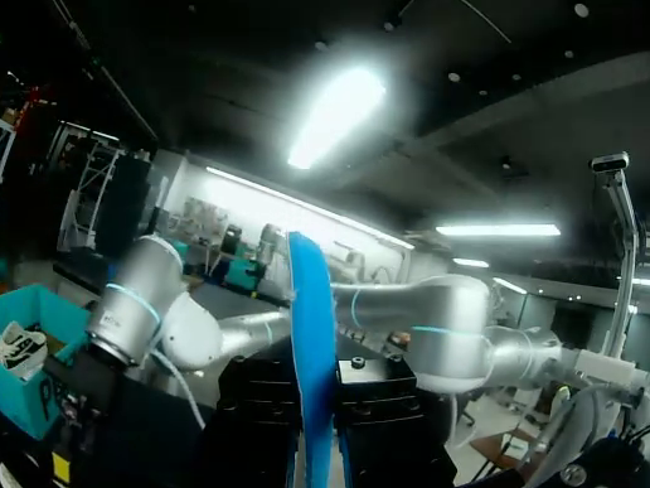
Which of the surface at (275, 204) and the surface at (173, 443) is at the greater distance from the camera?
the surface at (275, 204)
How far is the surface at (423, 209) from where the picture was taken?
551 cm
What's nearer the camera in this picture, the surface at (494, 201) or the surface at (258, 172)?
the surface at (494, 201)
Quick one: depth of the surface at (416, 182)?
438 cm
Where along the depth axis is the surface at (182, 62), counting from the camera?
264 cm
